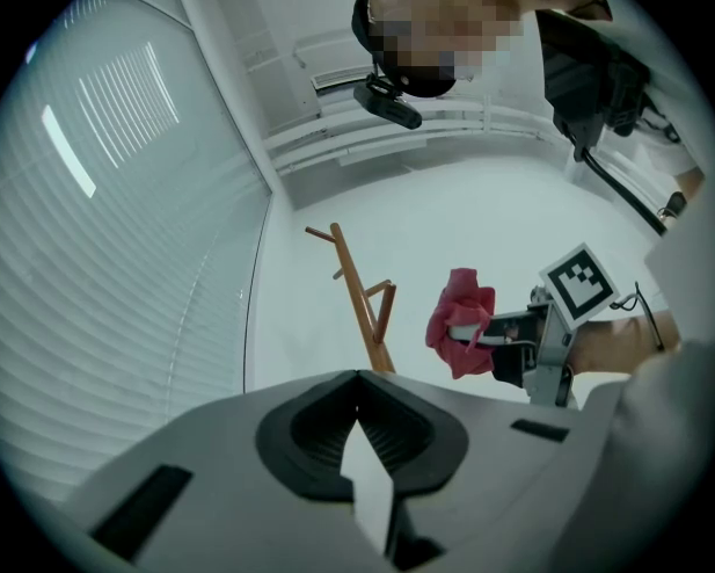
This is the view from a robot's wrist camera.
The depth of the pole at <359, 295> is 0.323 m.
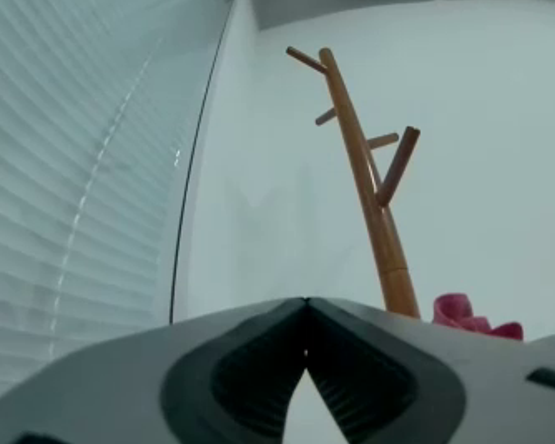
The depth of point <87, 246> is 0.247 m.
